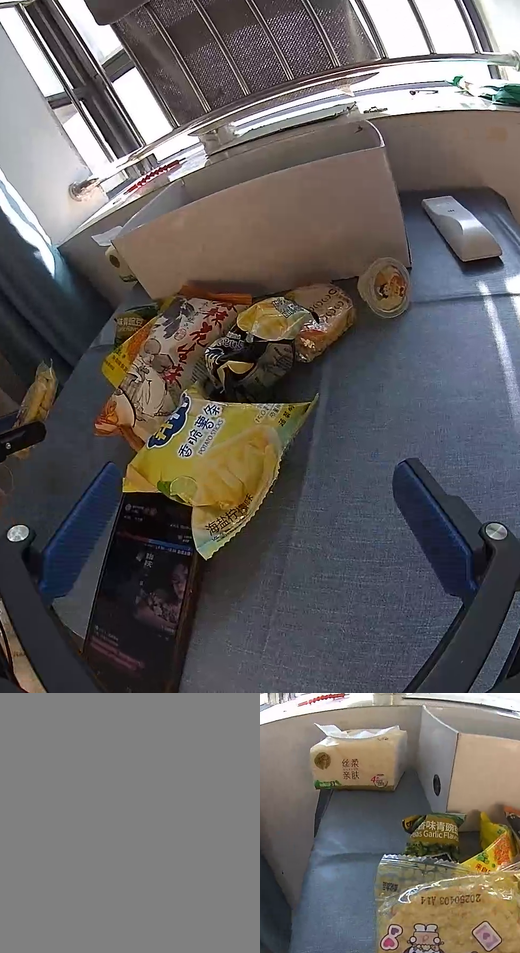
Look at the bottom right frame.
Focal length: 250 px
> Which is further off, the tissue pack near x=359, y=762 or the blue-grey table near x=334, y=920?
the tissue pack
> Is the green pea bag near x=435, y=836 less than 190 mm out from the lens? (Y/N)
N
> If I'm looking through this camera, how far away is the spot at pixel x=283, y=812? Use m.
0.539 m
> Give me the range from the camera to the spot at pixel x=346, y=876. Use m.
0.240 m
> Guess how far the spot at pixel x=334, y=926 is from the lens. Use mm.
194 mm
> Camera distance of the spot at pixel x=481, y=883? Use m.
0.111 m
